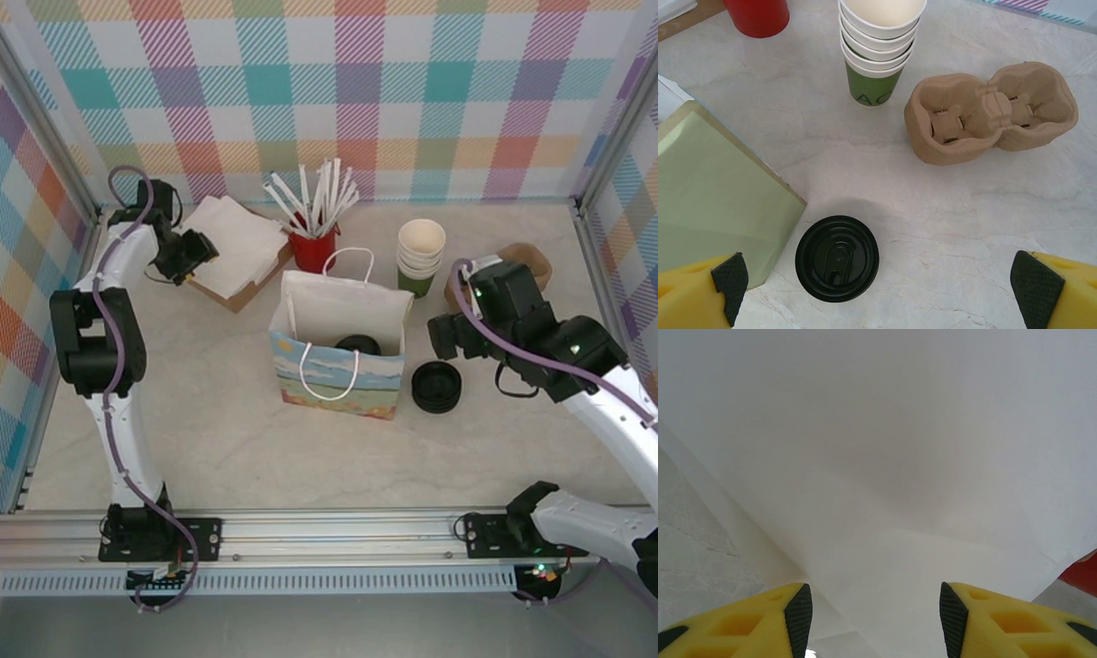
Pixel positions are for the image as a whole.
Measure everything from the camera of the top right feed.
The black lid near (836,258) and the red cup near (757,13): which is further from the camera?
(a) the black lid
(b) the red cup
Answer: (b)
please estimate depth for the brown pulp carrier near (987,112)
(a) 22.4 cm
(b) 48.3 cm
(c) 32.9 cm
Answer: (c)
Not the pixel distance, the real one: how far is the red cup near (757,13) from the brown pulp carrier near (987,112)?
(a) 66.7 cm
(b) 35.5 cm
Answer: (b)
